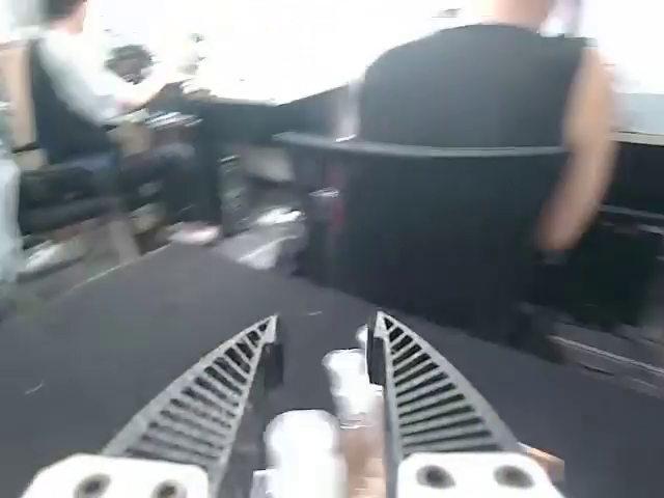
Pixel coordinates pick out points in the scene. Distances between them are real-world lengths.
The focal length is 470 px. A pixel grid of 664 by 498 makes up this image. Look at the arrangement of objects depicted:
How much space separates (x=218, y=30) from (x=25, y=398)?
232.9cm

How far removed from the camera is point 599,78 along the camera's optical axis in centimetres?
63.4

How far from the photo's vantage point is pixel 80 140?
1.782m

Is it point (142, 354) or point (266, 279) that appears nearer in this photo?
point (142, 354)

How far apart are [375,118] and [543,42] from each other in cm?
25.5

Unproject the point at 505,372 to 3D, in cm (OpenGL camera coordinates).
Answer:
(17.7, -12.8, -46.7)

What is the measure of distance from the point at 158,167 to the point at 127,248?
0.382 metres

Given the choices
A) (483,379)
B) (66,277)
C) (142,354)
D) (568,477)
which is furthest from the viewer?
(66,277)

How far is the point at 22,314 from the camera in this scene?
0.640 metres

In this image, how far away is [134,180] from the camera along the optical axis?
2.031m

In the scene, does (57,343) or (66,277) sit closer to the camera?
(57,343)

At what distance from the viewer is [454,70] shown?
0.670 meters

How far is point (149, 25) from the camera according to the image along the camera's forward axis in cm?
247.4

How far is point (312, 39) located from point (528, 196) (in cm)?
180.5

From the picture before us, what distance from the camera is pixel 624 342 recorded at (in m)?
1.326

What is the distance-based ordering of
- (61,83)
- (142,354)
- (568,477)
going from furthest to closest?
(61,83) > (142,354) > (568,477)

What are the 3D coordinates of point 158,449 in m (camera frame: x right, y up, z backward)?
(-0.030, -0.037, -0.084)

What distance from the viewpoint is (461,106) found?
673mm

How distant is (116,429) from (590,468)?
1.378ft

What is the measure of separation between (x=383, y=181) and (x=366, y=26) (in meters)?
1.583

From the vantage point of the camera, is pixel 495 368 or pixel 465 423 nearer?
pixel 465 423

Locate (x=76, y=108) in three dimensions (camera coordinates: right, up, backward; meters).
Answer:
(-0.909, 0.491, -1.720)

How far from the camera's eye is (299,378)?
0.487 meters
